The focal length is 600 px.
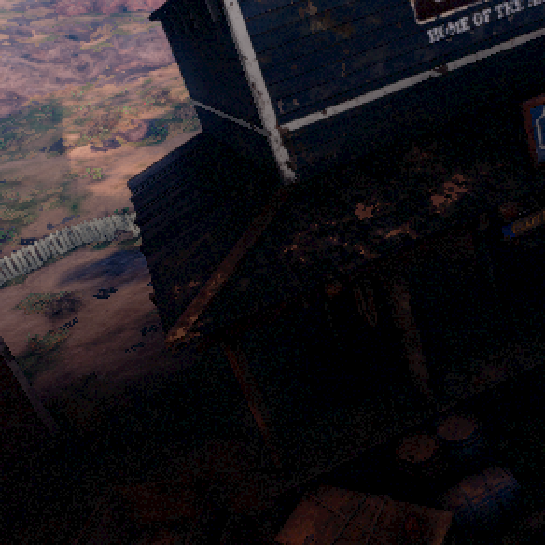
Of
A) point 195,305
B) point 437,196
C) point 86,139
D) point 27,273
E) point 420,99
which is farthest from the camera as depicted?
point 86,139

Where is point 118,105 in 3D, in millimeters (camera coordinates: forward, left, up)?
(39509, 9590, 10651)

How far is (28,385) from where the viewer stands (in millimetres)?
10821

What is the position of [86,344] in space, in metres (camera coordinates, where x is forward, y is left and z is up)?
(17.09, 5.03, -1.99)

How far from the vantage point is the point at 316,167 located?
8.66 metres

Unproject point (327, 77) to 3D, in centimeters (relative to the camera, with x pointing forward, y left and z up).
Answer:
(829, -80, 271)

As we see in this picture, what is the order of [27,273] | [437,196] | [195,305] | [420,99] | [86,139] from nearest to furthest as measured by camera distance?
[195,305] < [437,196] < [420,99] < [27,273] < [86,139]

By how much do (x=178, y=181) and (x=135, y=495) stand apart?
21.6 ft

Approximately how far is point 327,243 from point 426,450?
3066mm

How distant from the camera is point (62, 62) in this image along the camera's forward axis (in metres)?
45.8

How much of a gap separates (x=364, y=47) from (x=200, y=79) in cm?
516

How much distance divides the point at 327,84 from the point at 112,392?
7.30 metres

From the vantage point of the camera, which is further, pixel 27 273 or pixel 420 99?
pixel 27 273

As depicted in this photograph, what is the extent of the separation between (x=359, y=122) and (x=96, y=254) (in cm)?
1826

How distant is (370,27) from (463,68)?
162 centimetres

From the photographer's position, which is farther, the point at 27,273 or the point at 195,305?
the point at 27,273

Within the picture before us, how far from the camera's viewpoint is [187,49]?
41.8 ft

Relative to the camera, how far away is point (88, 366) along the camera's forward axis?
51.7ft

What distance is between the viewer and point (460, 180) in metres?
7.60

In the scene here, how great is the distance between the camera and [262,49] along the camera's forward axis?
26.2 ft

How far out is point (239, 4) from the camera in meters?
7.76

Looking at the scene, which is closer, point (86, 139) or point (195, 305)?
point (195, 305)

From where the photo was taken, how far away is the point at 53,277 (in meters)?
23.9
